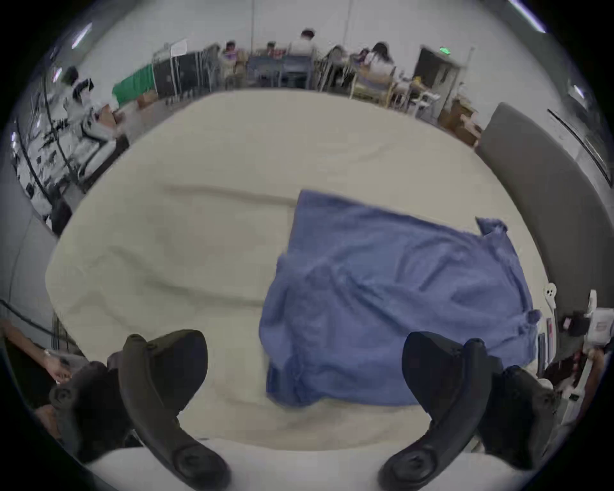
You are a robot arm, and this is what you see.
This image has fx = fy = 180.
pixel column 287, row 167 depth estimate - 14.9 in
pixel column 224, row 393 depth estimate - 6.2 in
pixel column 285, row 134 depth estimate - 18.7 in
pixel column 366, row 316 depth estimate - 8.5 in
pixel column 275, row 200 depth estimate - 12.6 in
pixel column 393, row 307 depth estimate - 8.9 in
